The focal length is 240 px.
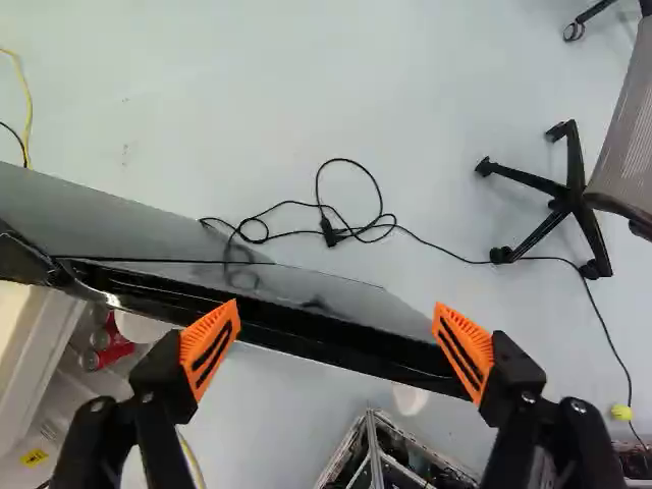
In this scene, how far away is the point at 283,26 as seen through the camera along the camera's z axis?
111.6 cm

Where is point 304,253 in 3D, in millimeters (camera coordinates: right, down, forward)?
(-136, -9, 1061)

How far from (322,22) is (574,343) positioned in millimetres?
1782

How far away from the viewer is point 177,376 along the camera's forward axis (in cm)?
11.2

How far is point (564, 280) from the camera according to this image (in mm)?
994

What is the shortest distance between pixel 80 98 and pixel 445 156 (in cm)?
179.4

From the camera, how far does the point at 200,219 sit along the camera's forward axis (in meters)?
1.093

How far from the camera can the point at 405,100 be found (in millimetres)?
1066

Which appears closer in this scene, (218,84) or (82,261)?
(82,261)

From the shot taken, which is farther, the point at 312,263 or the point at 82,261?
the point at 312,263

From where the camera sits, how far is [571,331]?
0.980m

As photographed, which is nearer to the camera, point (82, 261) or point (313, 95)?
point (82, 261)

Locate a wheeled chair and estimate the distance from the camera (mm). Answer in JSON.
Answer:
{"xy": [571, 199], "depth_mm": 855}

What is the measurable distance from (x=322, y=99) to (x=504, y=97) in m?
0.799

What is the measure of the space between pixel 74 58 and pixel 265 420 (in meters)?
2.016

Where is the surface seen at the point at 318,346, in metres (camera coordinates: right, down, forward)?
(-0.016, 0.088, 0.233)

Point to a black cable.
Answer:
[351,232]

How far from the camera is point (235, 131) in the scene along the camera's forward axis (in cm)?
110.8

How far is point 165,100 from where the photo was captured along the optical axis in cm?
113.7
